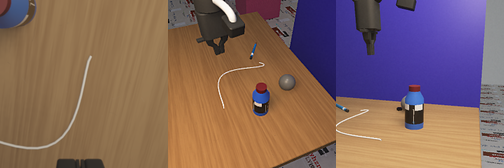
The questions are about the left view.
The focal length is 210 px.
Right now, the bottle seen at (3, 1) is 13 centimetres from the gripper tips.
